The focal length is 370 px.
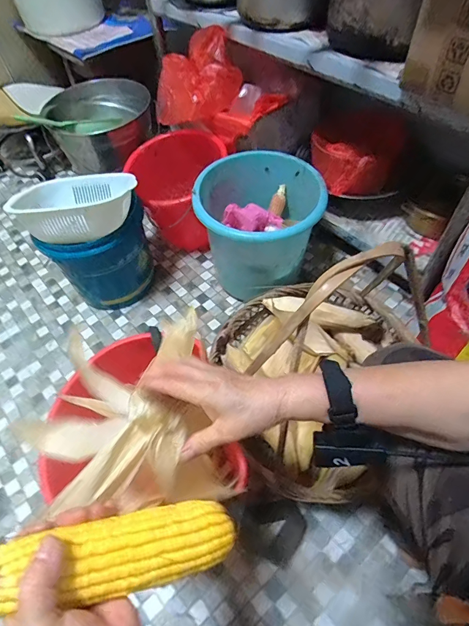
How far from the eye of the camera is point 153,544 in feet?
0.933

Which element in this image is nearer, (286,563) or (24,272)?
(286,563)

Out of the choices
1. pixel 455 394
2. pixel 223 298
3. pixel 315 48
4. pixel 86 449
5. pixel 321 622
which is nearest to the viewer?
pixel 455 394

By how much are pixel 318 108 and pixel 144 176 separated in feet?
1.761

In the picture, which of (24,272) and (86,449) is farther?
(24,272)

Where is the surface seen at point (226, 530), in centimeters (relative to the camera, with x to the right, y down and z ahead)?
(-0.7, 19.1, 32.4)

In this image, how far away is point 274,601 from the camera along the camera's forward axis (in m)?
0.626

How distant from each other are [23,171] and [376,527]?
1508mm

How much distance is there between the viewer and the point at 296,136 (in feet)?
3.246

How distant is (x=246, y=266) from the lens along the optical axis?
87.5 cm

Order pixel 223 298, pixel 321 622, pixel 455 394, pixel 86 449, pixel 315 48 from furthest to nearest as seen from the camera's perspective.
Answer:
pixel 223 298
pixel 315 48
pixel 321 622
pixel 86 449
pixel 455 394

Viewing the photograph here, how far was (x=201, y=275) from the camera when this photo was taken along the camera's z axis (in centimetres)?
106.4

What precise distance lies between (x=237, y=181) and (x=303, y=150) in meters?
0.235

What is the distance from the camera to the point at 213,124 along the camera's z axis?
939 millimetres

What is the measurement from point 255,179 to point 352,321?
0.442 metres

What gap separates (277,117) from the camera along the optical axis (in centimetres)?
91.4

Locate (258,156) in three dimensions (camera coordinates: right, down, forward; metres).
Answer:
(0.058, -0.375, 0.883)

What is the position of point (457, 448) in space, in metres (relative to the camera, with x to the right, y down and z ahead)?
(0.221, 0.134, 0.365)

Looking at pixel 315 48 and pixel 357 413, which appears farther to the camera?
pixel 315 48

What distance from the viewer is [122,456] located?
396 millimetres

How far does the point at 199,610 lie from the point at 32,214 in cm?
78.7

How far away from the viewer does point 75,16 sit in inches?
44.09

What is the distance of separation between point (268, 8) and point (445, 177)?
60.8 cm
